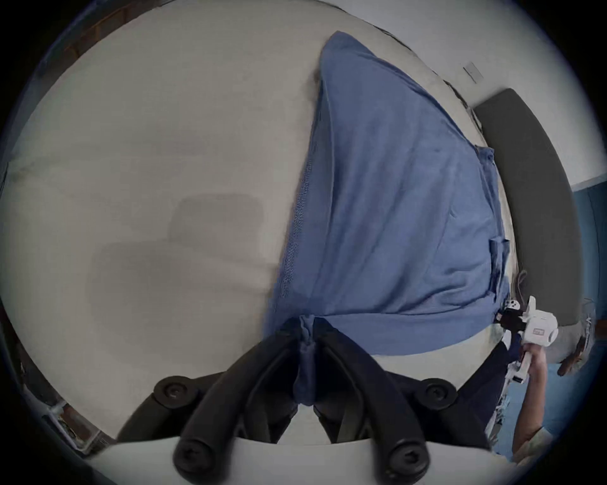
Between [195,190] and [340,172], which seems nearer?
[195,190]

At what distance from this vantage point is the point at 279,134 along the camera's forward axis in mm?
113

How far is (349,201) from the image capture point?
11.5cm

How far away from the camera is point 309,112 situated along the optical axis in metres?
0.12

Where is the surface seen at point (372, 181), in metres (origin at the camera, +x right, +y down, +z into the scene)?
(0.049, -0.044, 0.117)

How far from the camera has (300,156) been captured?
0.376 feet

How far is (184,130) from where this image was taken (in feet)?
0.29

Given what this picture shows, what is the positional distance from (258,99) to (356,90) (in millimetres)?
87

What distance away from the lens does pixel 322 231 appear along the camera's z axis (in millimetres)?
112

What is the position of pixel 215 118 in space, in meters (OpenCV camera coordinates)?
(-0.062, -0.088, 0.097)

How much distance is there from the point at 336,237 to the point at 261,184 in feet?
0.19

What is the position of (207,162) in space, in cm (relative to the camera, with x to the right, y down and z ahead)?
(-6.1, -5.1, 9.6)

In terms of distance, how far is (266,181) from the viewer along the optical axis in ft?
0.35

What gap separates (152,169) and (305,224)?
0.11m

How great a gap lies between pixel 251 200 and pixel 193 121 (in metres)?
0.08

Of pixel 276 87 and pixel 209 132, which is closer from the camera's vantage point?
pixel 209 132

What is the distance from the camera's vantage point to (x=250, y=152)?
10.5cm

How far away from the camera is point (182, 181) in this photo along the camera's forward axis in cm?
9.0

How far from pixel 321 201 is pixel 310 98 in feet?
0.33
